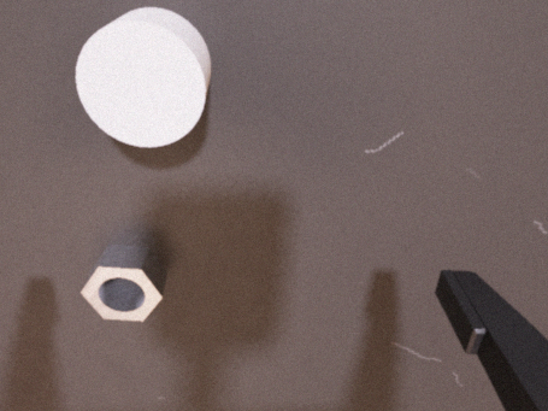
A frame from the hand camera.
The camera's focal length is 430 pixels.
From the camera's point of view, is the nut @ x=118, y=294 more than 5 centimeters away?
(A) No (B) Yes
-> B
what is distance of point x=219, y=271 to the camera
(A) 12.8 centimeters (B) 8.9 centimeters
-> A
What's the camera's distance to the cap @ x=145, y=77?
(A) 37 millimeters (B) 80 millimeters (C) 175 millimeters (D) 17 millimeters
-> B
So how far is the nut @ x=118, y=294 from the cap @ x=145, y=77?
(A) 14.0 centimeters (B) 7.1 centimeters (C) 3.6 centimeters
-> B
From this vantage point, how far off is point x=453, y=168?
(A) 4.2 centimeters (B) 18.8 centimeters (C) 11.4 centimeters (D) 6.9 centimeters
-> C
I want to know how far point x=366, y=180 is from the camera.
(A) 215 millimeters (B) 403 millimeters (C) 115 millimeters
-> C
